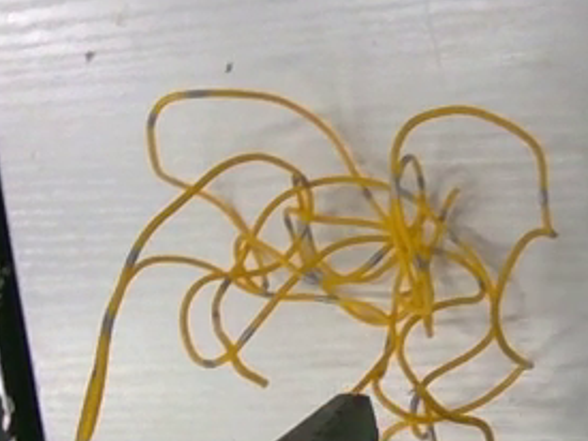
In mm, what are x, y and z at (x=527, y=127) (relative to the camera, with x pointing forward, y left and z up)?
(191, -49, 20)

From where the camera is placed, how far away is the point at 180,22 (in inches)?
9.08

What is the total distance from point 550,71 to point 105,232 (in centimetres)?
12.0

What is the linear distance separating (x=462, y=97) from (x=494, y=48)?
0.041 ft

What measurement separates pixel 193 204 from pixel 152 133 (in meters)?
0.019

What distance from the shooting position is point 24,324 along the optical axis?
266 millimetres

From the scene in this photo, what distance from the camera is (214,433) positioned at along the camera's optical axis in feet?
0.787

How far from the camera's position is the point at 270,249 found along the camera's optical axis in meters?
0.225

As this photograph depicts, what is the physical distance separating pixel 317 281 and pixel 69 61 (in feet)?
0.271

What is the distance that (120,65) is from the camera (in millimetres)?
240

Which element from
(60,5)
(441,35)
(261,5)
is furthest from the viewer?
(60,5)

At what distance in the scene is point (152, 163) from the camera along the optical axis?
23.9 cm

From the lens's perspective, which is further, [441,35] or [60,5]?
[60,5]

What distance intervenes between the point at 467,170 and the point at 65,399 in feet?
0.423

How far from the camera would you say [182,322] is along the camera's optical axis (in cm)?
24.0

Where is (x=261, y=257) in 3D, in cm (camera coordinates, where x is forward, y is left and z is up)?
(22.6, 0.6, -0.9)

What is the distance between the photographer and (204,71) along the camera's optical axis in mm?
229

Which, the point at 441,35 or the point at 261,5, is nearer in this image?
the point at 441,35

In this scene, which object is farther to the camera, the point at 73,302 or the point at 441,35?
the point at 73,302

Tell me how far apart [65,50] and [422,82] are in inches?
3.68

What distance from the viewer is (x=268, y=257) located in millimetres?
225

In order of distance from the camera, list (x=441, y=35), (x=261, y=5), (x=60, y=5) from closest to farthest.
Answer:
(x=441, y=35), (x=261, y=5), (x=60, y=5)

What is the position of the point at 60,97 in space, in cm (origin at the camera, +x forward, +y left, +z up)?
(25.0, 5.4, 2.9)
